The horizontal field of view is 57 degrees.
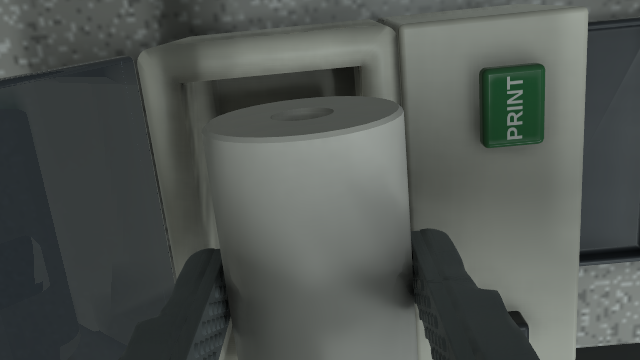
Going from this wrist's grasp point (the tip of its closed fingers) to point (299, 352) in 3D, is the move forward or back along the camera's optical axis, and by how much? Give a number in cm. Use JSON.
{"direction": "back", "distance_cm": 2.8}

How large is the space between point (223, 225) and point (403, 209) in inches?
1.71

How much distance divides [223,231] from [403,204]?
0.04m

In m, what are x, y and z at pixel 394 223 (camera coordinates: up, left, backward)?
(-0.010, -0.018, -0.138)

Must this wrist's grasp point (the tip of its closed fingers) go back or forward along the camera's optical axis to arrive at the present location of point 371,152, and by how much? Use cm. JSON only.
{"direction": "back", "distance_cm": 3.8}

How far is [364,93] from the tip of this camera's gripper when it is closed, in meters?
0.06

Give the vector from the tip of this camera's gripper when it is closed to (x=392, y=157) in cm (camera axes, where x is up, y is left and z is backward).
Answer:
(3.0, -1.7, 3.2)

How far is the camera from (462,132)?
195 millimetres

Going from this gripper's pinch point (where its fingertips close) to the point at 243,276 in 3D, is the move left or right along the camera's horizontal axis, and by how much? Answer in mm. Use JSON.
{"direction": "left", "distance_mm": 18}

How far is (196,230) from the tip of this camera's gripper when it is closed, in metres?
0.06

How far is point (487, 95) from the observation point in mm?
186

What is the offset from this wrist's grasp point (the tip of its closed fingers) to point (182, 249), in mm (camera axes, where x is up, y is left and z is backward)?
(0, 48, -41)

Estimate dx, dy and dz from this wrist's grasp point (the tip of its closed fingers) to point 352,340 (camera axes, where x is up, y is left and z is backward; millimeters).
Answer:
(-13, -8, 29)

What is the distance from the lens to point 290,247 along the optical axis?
13.0cm

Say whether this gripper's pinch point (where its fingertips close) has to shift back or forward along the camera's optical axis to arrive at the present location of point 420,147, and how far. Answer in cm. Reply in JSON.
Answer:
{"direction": "forward", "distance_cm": 3.0}

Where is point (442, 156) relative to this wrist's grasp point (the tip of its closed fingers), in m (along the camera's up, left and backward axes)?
(0.032, -0.041, -0.031)

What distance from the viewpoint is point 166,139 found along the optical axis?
0.20 m

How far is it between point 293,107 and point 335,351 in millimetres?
63

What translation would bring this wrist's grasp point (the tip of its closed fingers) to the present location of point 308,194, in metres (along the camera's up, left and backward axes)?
(0.021, 0.002, 0.040)

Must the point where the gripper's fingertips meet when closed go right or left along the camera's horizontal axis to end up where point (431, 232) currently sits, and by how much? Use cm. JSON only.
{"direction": "right", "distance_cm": 3.0}
